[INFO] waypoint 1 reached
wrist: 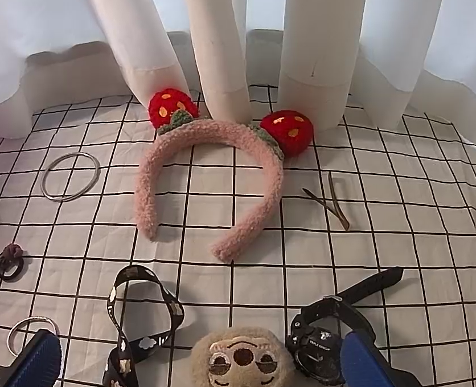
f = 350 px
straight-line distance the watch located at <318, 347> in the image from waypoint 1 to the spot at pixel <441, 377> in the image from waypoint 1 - 14.7 centimetres
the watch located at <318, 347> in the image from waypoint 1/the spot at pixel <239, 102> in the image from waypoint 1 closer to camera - the watch located at <318, 347> in the image from waypoint 1
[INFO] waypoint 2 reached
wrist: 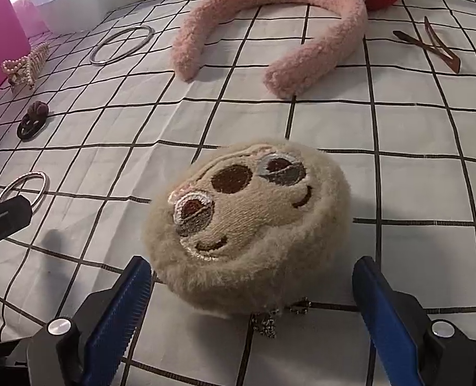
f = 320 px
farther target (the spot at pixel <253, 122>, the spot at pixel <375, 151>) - the spot at pixel <253, 122>
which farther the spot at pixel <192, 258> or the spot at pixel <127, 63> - the spot at pixel <127, 63>
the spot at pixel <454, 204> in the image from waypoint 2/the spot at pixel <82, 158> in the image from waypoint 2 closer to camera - the spot at pixel <454, 204> in the image from waypoint 2
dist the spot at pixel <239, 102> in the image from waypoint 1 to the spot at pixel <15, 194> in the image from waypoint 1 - 28.2 centimetres
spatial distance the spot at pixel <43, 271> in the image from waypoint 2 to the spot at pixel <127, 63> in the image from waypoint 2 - 19.9 centimetres
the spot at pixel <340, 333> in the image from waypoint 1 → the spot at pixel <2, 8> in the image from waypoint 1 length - 53.3 centimetres
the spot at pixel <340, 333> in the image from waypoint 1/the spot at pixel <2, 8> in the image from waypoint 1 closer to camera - the spot at pixel <340, 333> in the image from waypoint 1
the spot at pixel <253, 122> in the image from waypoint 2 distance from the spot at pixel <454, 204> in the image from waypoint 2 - 11.7 centimetres
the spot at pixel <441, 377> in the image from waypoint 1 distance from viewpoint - 24.9 centimetres
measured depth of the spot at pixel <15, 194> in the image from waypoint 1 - 36.0 centimetres
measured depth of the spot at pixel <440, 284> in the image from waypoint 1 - 30.6 centimetres
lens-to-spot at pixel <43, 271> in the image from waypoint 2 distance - 15.4 centimetres
